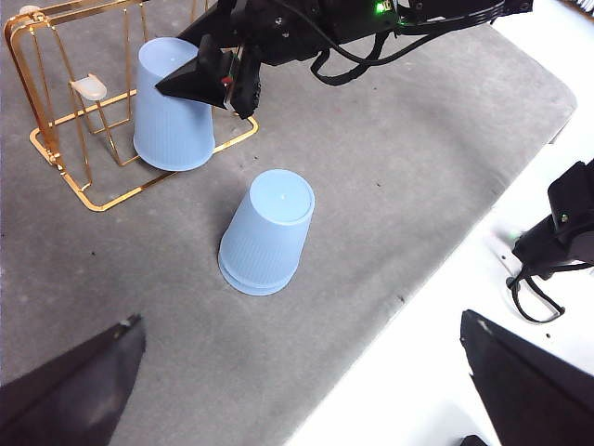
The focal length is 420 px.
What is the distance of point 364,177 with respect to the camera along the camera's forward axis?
565mm

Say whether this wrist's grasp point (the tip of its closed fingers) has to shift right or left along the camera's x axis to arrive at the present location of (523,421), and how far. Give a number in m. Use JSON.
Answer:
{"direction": "right", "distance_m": 0.047}

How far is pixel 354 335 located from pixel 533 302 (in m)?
0.249

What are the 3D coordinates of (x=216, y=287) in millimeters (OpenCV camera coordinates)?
(-90, 66, 435)

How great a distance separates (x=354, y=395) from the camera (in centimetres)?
41.6

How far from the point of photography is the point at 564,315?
533 millimetres

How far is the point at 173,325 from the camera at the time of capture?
40.4cm

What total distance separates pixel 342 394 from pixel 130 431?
19.2 centimetres

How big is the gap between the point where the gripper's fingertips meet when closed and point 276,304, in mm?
325

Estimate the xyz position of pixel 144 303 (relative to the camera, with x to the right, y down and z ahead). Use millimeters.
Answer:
(-154, 77, 408)

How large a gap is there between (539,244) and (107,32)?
2.078 feet

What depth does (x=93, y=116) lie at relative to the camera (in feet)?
1.649

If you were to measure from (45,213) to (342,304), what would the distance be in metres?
0.320

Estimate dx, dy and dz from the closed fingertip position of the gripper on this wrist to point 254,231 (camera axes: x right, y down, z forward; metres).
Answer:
(-0.043, -0.022, 0.240)

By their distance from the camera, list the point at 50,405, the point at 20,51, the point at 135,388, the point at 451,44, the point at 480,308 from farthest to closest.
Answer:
the point at 451,44, the point at 480,308, the point at 135,388, the point at 20,51, the point at 50,405

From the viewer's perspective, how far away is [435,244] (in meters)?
0.538

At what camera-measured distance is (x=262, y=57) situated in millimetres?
365

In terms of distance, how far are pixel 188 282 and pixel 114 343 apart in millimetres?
334

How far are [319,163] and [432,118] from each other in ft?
0.744

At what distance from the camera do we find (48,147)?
0.422m

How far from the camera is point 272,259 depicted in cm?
39.0

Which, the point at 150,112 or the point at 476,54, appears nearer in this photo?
the point at 150,112

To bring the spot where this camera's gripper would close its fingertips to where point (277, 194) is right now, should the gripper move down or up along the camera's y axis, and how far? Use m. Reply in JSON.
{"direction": "up", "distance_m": 0.054}

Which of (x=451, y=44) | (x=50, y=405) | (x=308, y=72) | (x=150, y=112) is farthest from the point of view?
(x=451, y=44)

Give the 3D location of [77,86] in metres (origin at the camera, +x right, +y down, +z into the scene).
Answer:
(-0.180, -0.109, 0.337)

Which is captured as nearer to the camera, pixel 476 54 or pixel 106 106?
pixel 106 106

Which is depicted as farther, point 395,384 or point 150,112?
point 395,384
